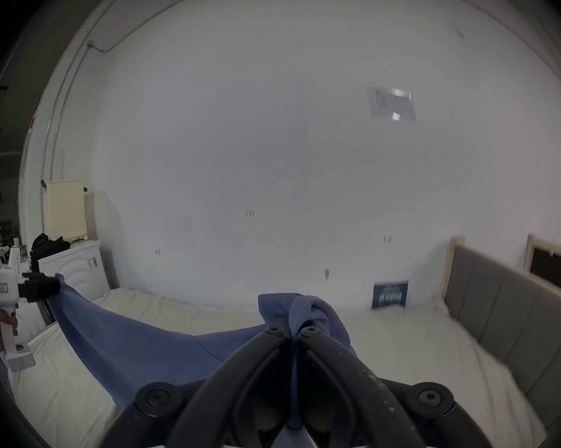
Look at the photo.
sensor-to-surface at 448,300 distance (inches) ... 22.8
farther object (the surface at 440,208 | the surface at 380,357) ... surface at 440,208
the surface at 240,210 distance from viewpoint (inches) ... 34.8
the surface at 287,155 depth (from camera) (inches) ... 31.9
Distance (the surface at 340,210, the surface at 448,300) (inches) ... 25.6
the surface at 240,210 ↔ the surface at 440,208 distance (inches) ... 36.8
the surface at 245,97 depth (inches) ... 32.1
